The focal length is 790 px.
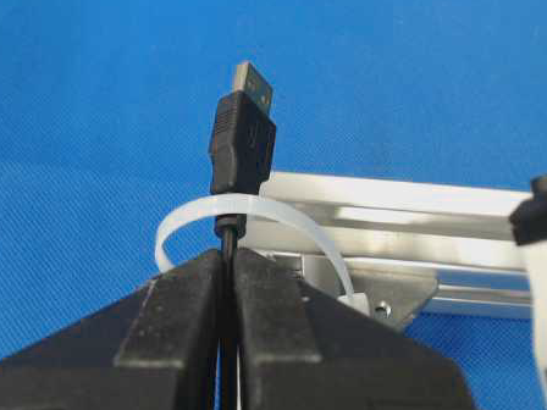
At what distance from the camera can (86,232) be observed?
0.804 feet

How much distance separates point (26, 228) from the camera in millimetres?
243

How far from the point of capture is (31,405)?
0.080 metres

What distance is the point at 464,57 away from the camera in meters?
0.311

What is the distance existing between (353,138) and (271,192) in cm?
6.4

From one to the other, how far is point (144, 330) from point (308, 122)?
18.6 cm

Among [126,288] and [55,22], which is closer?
[126,288]

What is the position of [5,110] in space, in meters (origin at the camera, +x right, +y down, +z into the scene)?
(-0.092, -0.033, 0.269)

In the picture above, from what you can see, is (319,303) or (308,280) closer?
(319,303)

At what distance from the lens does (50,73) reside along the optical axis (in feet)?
0.923

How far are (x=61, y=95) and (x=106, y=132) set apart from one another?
0.076ft

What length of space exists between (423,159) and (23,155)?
13.6cm

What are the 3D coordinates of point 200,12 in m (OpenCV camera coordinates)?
(-0.028, -0.074, 0.308)

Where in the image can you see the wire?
(227, 237)

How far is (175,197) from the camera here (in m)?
0.257

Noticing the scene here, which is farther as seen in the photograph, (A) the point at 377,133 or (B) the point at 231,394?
(A) the point at 377,133

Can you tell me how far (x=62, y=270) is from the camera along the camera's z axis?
0.236m

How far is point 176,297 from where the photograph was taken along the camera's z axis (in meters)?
0.118
